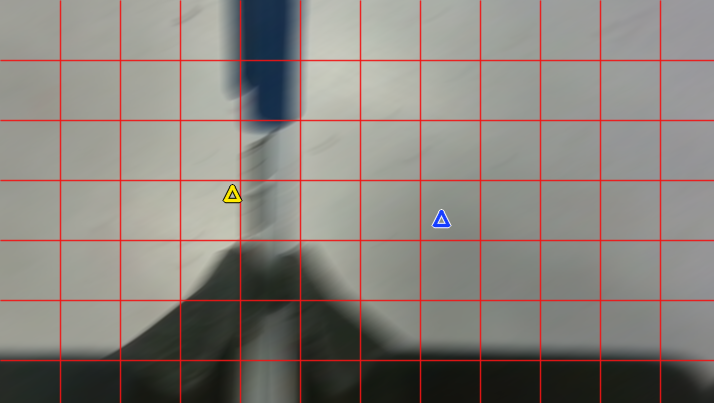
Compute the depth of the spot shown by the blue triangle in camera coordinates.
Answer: 26.5 cm
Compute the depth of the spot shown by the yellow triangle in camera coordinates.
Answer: 27.1 cm
